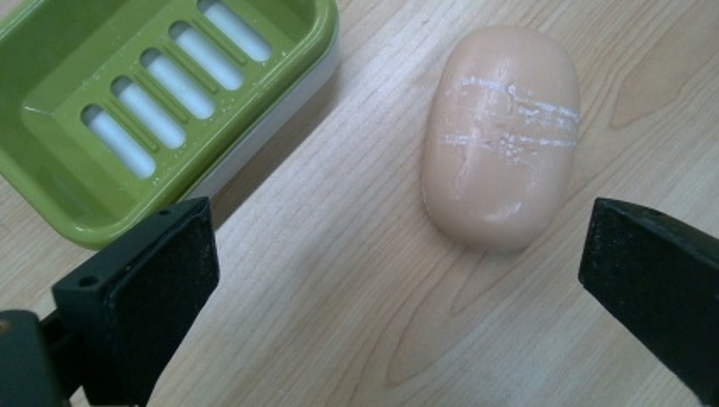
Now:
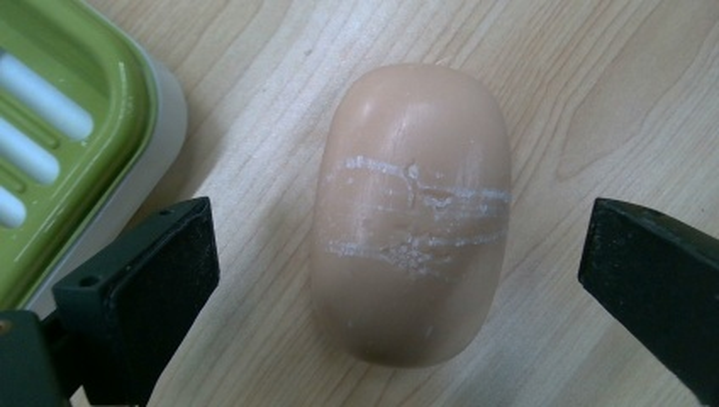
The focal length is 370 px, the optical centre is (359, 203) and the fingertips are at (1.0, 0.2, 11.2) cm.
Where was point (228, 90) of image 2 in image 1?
[363, 42]
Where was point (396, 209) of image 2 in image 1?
[498, 113]
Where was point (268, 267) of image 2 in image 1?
[381, 173]
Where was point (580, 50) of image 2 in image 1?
[629, 35]
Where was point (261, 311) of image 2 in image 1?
[372, 207]
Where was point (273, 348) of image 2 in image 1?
[379, 238]
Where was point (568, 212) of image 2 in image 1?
[619, 155]
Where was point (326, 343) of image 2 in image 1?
[422, 237]
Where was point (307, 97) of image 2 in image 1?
[422, 52]
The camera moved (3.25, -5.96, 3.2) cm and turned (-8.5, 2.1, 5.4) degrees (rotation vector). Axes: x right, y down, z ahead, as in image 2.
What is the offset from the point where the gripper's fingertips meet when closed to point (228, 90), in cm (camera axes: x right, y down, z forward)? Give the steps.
Same point in image 1: (363, 42)
Lens distortion: small
Without the rotation = (363, 42) rotated by (8.5, -2.1, -5.4) degrees = (330, -27)
Disparity in y = -27 - 90 = -117 px
Pixels from centre = -27 - 203 = -230 px
Depth = (focal length * move down - pixels from centre * move ahead) / disparity = (370 * (-5.96) - (-230) * 3.2) / (-117) = (-2205.2 - (-736)) / (-117) = -1469.2 / (-117) = 12.6 cm
Right of the camera = (x - centre x) * depth / focal length = (228 - 359) * 12.6 / 370 = -4.5 cm
Down from the camera = (y - centre y) * depth / focal length = (90 - 203) * 12.6 / 370 = -3.8 cm
Offset = (right, down, depth) - fingertips = (-4.5, -3.8, 12.6) - (1.0, 0.2, 11.2) = (-5.5, -4.0, 1.4) cm
Between the fingers? no
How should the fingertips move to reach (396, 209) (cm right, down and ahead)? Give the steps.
Same point in image 1: (498, 113)
Lens distortion: small
Without the rotation = (498, 113) rotated by (8.5, -2.1, -5.4) degrees = (477, 41)
Disparity in y = 41 - 209 = -168 px
Pixels from centre = 41 - 203 = -162 px
Depth = (focal length * move down - pixels from centre * move ahead) / disparity = (370 * (-5.96) - (-162) * 3.2) / (-168) = (-2205.2 - (-518.4)) / (-168) = -1686.8 / (-168) = 10.0 cm
Right of the camera = (x - centre x) * depth / focal length = (396 - 359) * 10.0 / 370 = 1.0 cm
Down from the camera = (y - centre y) * depth / focal length = (209 - 203) * 10.0 / 370 = 0.2 cm
Offset = (right, down, depth) - fingertips = (1.0, 0.2, 10.0) - (1.0, 0.2, 11.2) = (0.0, 0.0, -1.2) cm
Between the fingers? yes
